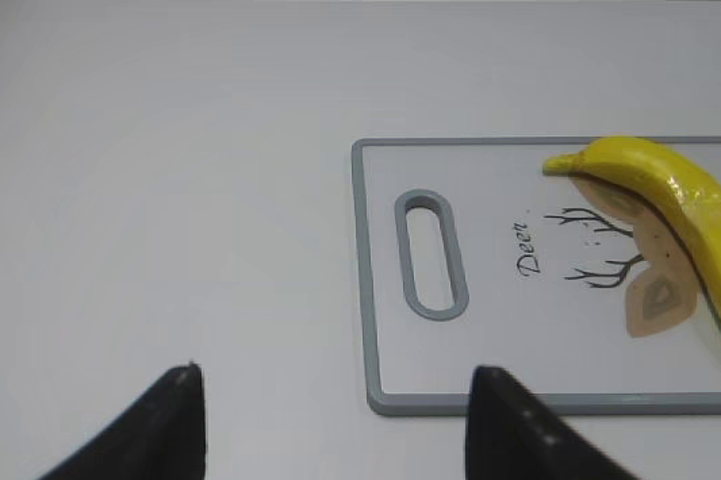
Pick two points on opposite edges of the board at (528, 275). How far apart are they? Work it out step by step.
Physical size ≈ 21.5 cm
Edge pixels: (359, 277), (696, 275)
Apparent size = √((696 − 359)² + (277 − 275)²) = 337 px
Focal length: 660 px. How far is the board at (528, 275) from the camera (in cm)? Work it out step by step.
Depth = focal length × physical size / apparent size = 660 × 21.5 / 337 = 42.1 cm
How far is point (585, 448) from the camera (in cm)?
9.0
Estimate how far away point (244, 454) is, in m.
0.36
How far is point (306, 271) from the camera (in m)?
0.44
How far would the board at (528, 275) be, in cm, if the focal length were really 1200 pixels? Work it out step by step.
Depth = focal length × physical size / apparent size = 1200 × 21.5 / 337 = 76.6 cm
